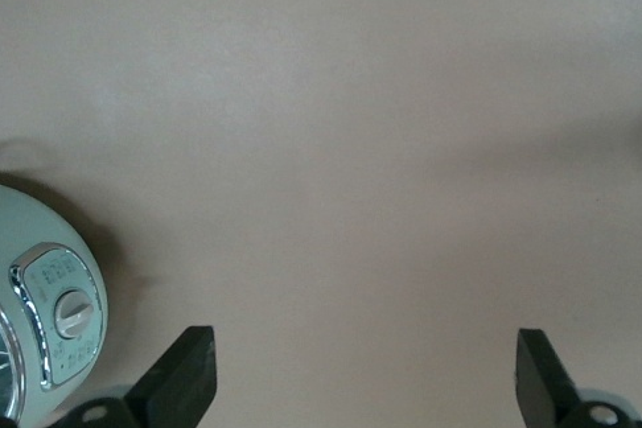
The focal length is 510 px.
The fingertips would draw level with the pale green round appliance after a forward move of 9 in.
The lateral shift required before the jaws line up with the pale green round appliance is 11 in to the left.
